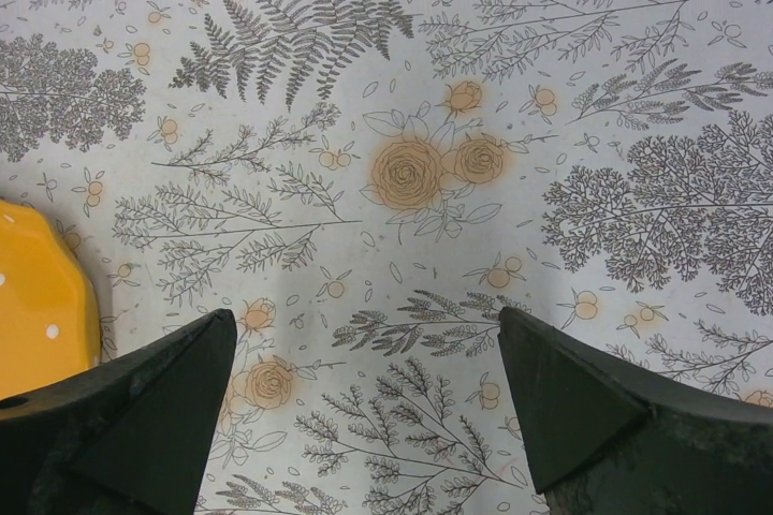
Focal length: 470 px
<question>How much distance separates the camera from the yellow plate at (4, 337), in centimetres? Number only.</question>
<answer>28</answer>
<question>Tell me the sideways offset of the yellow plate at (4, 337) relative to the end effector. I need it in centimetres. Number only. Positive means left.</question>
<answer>+22</answer>
